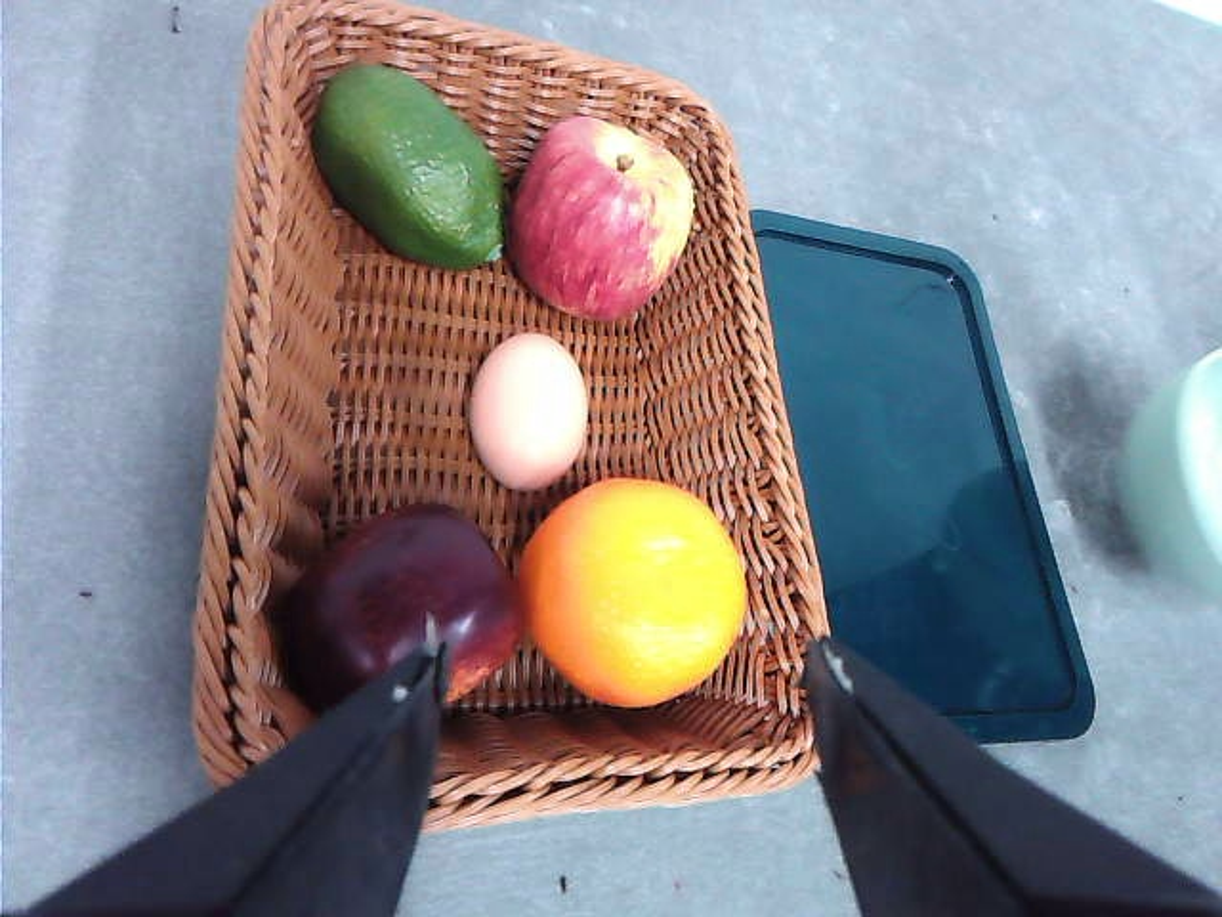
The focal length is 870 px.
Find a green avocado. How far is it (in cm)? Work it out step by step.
Pixel: (405, 167)
Endpoints: (363, 224), (460, 118)
Size in pixels = √((460 − 363)² + (224 − 118)²) = 144 px
Physical size ≈ 5.5 cm
Depth = focal length × physical size / size in pixels = 870 × 5.5 / 144 = 33.2 cm
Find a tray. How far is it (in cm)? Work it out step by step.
Pixel: (917, 480)
Endpoints: (842, 228), (986, 741)
Size in pixels = √((986 − 842)² + (741 − 228)²) = 533 px
Physical size ≈ 27.0 cm
Depth = focal length × physical size / size in pixels = 870 × 27.0 / 533 = 44.1 cm
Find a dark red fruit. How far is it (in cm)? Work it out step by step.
Pixel: (398, 598)
Endpoints: (299, 695), (491, 550)
Size in pixels = √((491 − 299)² + (695 − 550)²) = 241 px
Physical size ≈ 6.7 cm
Depth = focal length × physical size / size in pixels = 870 × 6.7 / 241 = 24.2 cm
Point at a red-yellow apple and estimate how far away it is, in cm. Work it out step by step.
Pixel: (602, 214)
Endpoints: (555, 308), (641, 137)
Size in pixels = √((641 − 555)² + (308 − 137)²) = 191 px
Physical size ≈ 7.5 cm
Depth = focal length × physical size / size in pixels = 870 × 7.5 / 191 = 34.2 cm
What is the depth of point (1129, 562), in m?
0.475
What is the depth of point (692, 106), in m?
0.384
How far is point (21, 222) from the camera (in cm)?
31.4
